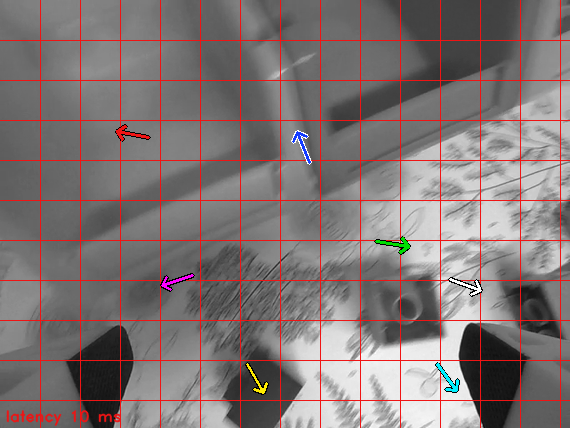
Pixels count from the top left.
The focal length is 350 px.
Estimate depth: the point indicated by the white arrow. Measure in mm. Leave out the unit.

192

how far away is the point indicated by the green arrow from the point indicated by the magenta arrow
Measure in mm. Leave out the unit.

136

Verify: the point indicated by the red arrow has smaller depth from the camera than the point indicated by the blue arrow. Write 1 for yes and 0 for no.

0

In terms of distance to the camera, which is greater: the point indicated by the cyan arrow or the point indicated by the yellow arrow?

point indicated by the cyan arrow

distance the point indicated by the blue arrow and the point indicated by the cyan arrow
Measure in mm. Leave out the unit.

155

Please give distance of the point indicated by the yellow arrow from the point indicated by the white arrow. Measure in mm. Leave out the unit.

130

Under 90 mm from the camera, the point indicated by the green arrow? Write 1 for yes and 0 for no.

0

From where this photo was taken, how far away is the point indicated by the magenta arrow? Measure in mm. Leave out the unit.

183

